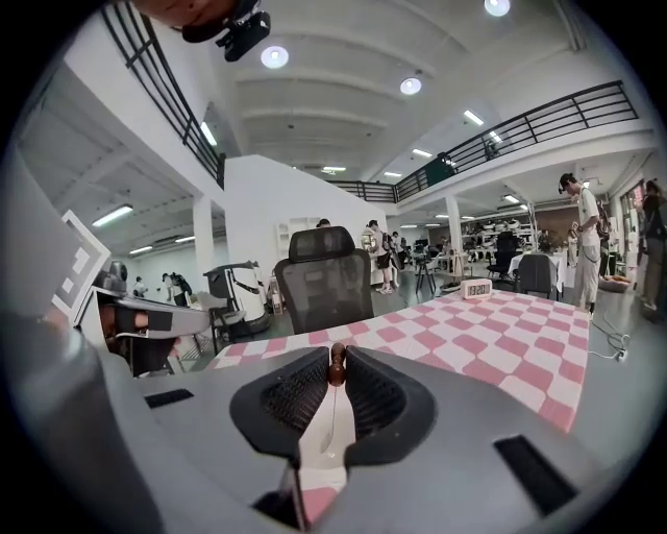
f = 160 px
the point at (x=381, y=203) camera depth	5.75 meters
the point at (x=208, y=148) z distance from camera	2.39 meters
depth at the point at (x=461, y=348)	0.31 meters
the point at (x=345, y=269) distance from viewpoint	0.86 meters
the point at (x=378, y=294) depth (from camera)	3.78 meters
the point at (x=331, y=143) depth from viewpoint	5.52 meters
